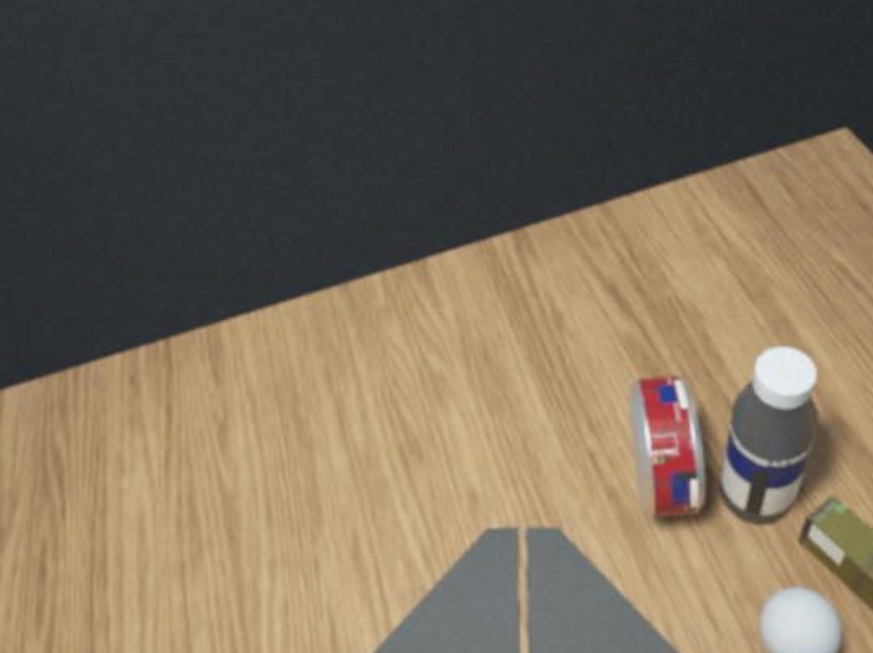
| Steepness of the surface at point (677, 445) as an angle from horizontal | 30° |
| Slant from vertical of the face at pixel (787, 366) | 90° |
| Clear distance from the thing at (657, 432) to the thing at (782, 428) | 2 centimeters |
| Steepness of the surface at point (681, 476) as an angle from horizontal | 56° |
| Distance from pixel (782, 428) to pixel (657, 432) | 7 centimeters |
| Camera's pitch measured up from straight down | 39° |
